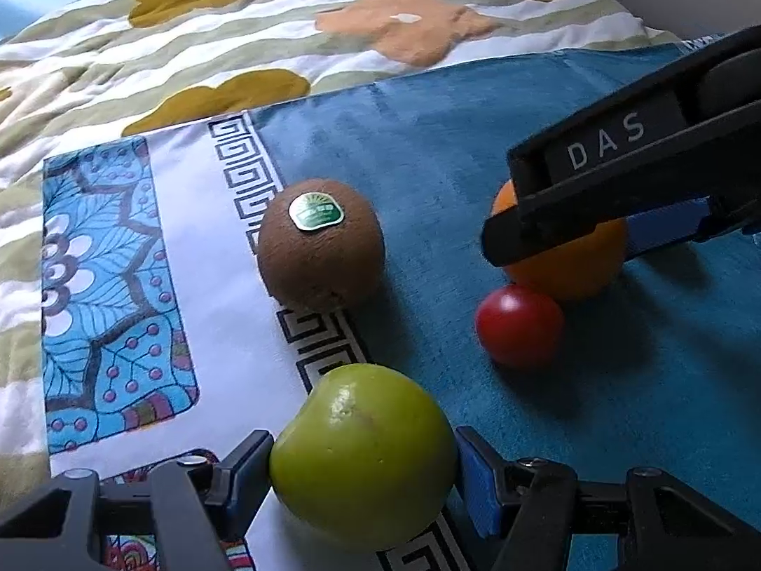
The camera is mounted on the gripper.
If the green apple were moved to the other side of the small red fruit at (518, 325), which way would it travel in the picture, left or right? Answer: right
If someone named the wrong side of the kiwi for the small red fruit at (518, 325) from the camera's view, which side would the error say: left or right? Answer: left
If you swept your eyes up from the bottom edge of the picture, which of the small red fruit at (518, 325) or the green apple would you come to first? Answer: the green apple
